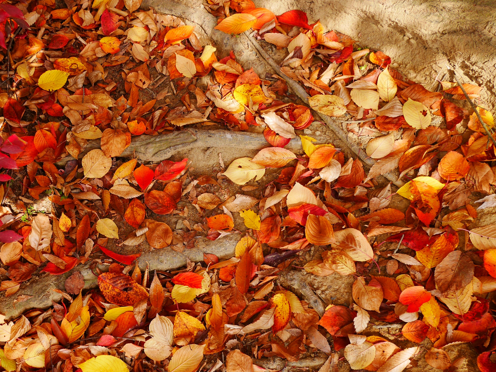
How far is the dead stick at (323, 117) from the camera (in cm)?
155.4
